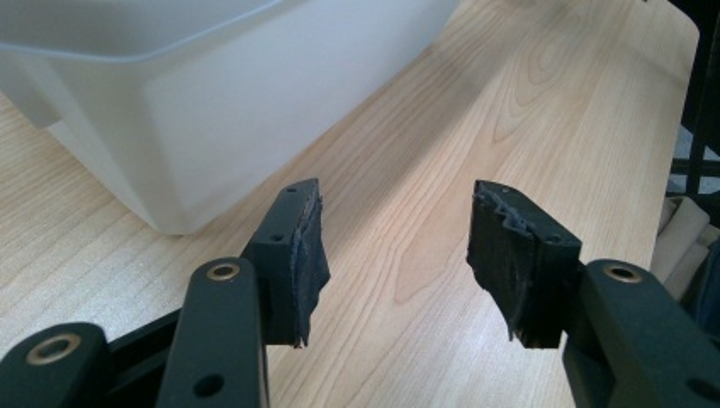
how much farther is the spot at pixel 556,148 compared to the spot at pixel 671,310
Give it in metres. around 0.192 metres
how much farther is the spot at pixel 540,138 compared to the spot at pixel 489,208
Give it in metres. around 0.158 metres
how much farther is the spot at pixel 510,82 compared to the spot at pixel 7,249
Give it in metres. around 0.126 metres
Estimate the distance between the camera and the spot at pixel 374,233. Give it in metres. around 0.185 metres
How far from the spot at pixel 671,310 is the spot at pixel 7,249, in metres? around 0.202 metres
